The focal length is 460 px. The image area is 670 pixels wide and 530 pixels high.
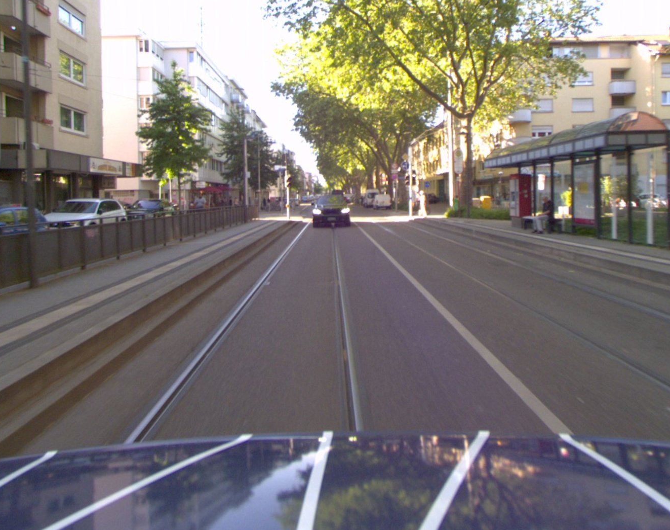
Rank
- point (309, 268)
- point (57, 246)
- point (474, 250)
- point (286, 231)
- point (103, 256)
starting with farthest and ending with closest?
point (286, 231)
point (474, 250)
point (309, 268)
point (103, 256)
point (57, 246)

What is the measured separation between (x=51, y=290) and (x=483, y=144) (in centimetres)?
5497

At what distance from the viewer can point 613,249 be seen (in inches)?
450

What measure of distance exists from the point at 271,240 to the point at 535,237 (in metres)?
8.64

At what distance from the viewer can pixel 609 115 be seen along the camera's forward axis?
44842mm

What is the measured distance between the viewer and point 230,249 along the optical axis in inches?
481

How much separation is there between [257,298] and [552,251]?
7.04 m

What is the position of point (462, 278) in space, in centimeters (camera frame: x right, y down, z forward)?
(260, 23, 960)

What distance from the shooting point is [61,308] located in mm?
6151

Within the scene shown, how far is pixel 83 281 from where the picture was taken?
817 cm

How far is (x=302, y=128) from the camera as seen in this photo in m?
48.3

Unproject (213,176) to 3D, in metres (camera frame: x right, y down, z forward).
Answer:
(-14.03, -10.29, 51.77)

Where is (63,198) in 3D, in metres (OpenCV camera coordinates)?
(-16.03, -3.96, 26.57)

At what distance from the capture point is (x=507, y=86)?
30250 mm

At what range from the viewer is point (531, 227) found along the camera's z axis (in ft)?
54.0

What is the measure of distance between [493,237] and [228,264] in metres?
8.46

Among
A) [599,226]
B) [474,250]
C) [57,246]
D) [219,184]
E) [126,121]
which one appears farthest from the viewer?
[219,184]

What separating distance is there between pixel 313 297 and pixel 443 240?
10.2 metres

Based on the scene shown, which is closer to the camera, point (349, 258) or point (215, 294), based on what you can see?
point (215, 294)

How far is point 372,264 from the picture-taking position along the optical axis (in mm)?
11301

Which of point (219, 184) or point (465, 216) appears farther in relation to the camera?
point (219, 184)

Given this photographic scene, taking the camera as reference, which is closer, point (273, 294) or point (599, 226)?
point (273, 294)

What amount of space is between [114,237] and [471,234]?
37.8ft
